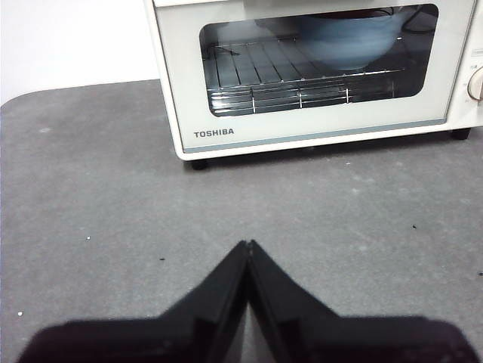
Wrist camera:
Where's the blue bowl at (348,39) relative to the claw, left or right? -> Right.
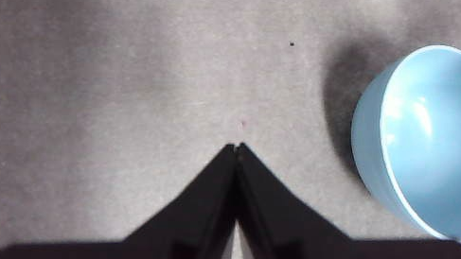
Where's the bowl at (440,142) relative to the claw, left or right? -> Right.
